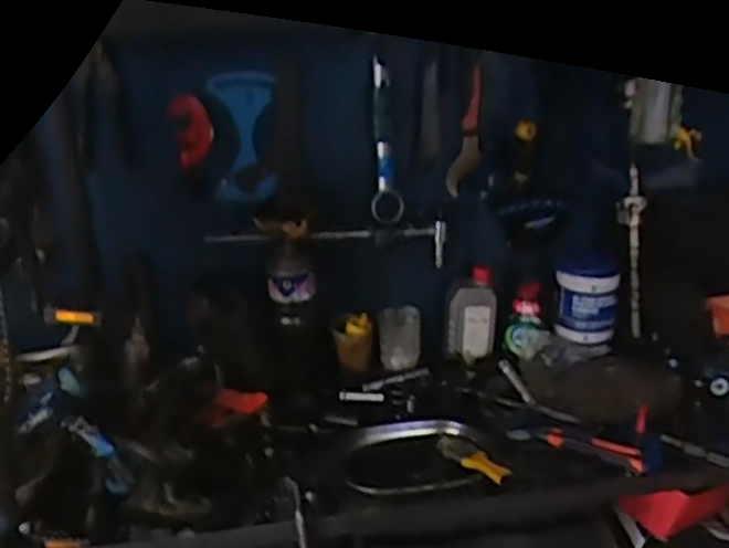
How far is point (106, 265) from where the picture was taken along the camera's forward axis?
1163mm

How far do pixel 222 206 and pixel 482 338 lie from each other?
48.0 cm

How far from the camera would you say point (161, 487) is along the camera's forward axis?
933 mm

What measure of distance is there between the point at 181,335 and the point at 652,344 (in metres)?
0.798

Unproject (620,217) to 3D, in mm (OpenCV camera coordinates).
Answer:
(426, -95, 1261)

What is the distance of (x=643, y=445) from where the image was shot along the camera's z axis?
1.006 meters

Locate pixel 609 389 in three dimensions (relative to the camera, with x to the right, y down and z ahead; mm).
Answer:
(365, 172, 1130)

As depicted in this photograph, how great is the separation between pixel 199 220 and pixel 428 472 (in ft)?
1.632

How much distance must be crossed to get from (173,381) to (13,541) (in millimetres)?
287

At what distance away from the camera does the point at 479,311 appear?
1.251 metres

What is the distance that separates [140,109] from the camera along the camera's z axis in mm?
1105

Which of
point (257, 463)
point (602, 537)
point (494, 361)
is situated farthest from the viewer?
point (494, 361)

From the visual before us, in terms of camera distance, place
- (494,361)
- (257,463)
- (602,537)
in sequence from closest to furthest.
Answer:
(257,463)
(602,537)
(494,361)

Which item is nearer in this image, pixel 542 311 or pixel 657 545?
pixel 657 545

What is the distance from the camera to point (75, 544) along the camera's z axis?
2.877 ft

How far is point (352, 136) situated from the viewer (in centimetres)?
118.0

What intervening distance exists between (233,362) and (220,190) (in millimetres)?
263

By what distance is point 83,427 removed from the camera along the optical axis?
910 millimetres

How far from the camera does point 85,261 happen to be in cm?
115.8

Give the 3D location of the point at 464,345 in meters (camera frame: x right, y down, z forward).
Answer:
(0.169, 0.121, 1.283)

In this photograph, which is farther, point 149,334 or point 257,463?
point 149,334

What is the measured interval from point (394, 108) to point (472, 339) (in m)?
0.403

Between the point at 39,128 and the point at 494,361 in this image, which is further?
the point at 494,361
